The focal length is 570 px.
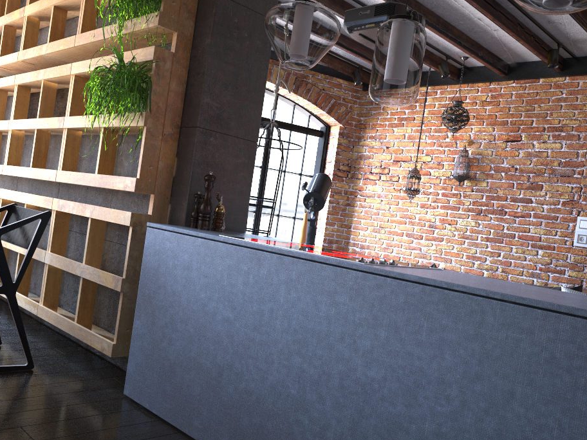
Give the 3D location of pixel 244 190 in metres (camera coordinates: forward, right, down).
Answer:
(3.10, -0.27, -0.16)

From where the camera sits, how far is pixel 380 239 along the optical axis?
21.0 ft

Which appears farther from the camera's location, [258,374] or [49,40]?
[49,40]

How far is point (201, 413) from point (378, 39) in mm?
1642

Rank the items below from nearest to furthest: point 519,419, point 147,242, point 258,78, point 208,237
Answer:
point 519,419 < point 208,237 < point 147,242 < point 258,78

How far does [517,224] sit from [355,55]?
2211mm

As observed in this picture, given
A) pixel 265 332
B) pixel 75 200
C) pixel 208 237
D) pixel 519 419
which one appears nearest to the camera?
pixel 519 419

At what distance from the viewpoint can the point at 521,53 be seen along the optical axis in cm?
519

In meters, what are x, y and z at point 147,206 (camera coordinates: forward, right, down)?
(3.10, -0.79, -0.07)

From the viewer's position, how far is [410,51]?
218 centimetres

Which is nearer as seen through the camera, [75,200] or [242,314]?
[242,314]

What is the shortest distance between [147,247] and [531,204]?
12.7 ft

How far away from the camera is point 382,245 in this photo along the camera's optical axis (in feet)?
20.9

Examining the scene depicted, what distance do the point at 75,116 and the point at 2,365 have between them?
4.93 ft

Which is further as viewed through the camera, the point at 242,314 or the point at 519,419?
the point at 242,314

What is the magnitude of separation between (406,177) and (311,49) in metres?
3.84

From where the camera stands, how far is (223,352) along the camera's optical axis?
2225 millimetres

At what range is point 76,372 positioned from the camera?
2963 millimetres

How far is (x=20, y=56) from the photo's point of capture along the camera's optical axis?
4068 mm

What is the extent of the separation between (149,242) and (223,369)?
30.4 inches

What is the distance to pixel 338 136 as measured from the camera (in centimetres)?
668

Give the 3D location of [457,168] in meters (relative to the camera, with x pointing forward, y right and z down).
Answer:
(5.67, 1.62, -0.51)

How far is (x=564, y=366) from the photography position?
136 cm
